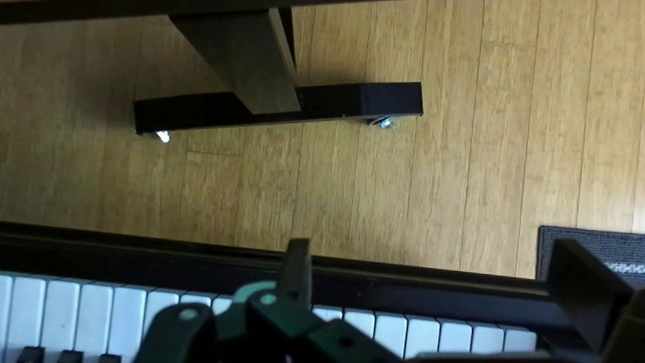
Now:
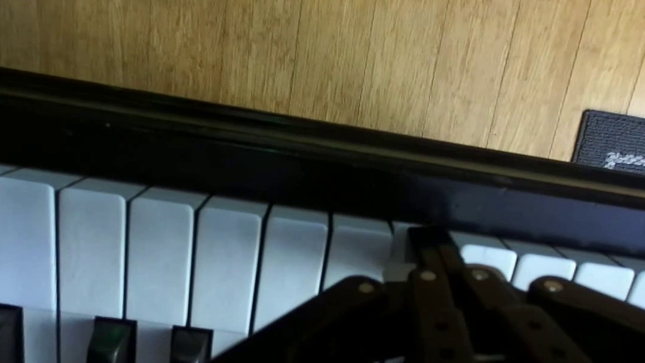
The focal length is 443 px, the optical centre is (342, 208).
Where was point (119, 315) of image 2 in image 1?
hidden
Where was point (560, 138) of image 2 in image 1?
[523, 250]
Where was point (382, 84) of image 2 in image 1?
[367, 215]
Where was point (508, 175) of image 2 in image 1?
[376, 275]
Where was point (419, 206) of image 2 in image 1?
[328, 294]
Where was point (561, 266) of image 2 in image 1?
[399, 321]
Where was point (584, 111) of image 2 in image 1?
[539, 227]
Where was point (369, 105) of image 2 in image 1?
[357, 232]
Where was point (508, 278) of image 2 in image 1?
[373, 329]
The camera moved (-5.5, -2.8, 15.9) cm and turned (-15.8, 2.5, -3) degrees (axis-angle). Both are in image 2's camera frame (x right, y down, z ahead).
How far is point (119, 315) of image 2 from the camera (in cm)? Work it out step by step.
In image 1: hidden, so can't triangulate
Estimated depth ~ 16.1 cm
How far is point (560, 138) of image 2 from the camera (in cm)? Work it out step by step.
In image 1: (523, 250)
Lens distortion: small
Without the rotation = (523, 250) rotated by (15.8, -2.5, 3) degrees = (503, 136)
Disparity in x = 503 - 560 = -57 px
Pixels from centre = 503 - 342 = 161 px
Depth = (focal length * move right - pixels from centre * move ahead) / disparity = (443 * (-5.5) - 161 * 15.9) / (-57) = (-2436.5 - 2559.9) / (-57) = -4996.4 / (-57) = 87.7 cm
